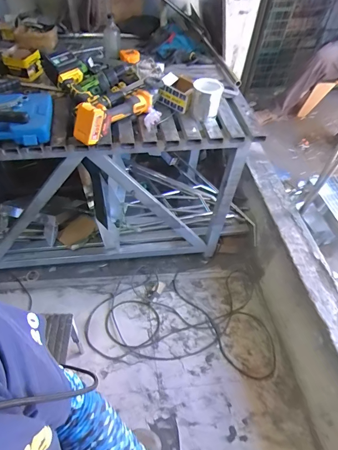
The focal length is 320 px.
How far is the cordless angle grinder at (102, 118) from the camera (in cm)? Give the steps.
Edge pixels: (73, 126), (152, 108)
Actual size ≈ 27.3 cm
Apparent size = √((152 − 73)² + (126 − 108)²) = 81 px
Distance = focal length × actual size ÷ apparent size = 320 × 27.3 ÷ 81 = 107.9 cm
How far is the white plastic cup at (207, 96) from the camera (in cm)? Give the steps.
Edge pixels: (206, 77), (206, 121)
Actual size ≈ 15.7 cm
Apparent size = 121 − 77 = 44 px
Distance = focal length × actual size ÷ apparent size = 320 × 15.7 ÷ 44 = 114.2 cm
